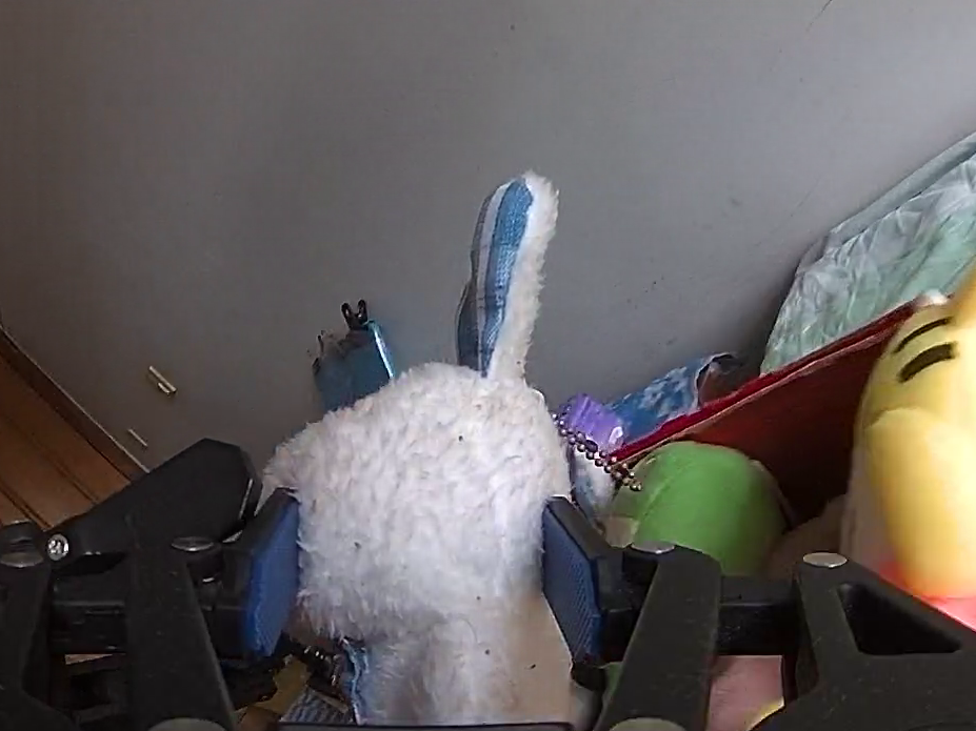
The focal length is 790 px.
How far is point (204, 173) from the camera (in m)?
1.08
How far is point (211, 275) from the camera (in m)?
1.27
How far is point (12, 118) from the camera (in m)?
1.32
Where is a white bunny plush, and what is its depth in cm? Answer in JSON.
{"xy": [421, 488], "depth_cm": 12.9}
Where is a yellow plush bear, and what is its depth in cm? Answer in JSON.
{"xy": [948, 464], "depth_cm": 14.1}
